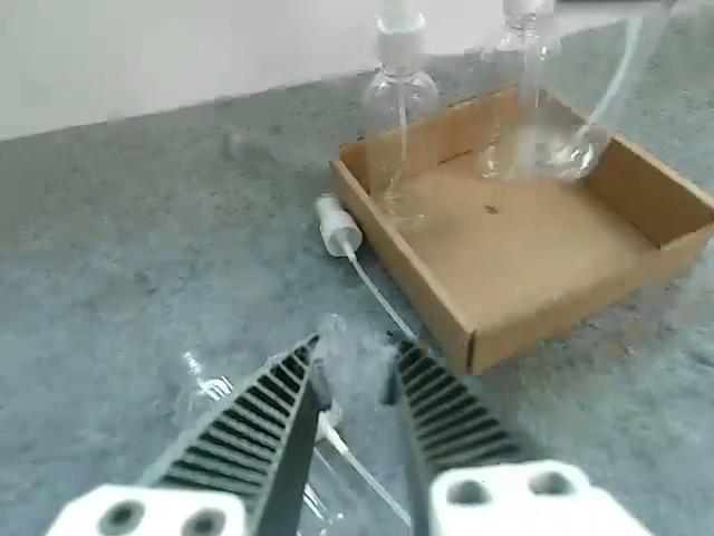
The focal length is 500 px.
Operator: Depth check: is point x=664, y=419 in front of point x=465, y=58 from the camera's point of view? Return a boolean.
Robot: true
Operator: From where this photo was taken, how far away is point x=666, y=497? Use inches.
Robot: 8.3in
Operator: Which sits further from the lens, point x=667, y=76 or point x=57, y=440?
Robot: point x=667, y=76
Operator: Can you tell how far point x=282, y=262 is from the camera? Use inches.
Robot: 12.3in
Operator: Q: distance between point x=57, y=440 and point x=666, y=497? Use inches.
Robot: 11.1in
Operator: What is the distance between the camera and point x=78, y=105? Use inches.
Robot: 16.7in
